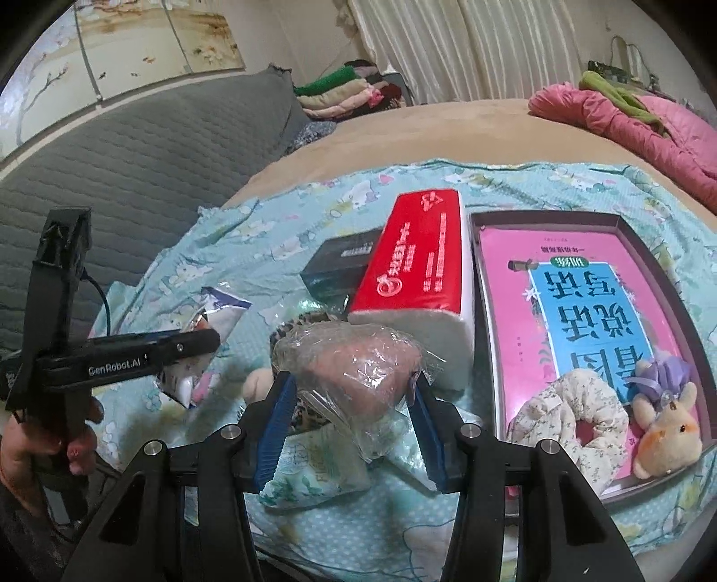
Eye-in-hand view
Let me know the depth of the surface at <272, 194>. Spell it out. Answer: Sixty-nine centimetres.
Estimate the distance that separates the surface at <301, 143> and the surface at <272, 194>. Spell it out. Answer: Seventy-five centimetres.
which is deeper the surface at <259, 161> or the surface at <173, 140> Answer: The surface at <259, 161>.
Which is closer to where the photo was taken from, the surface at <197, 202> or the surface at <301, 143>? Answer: The surface at <197, 202>.
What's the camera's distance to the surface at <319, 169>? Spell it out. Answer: Seventy-three centimetres.
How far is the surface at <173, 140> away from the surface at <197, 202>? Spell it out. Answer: Twenty-six centimetres.
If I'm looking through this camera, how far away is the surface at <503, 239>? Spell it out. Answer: Twenty-eight centimetres.
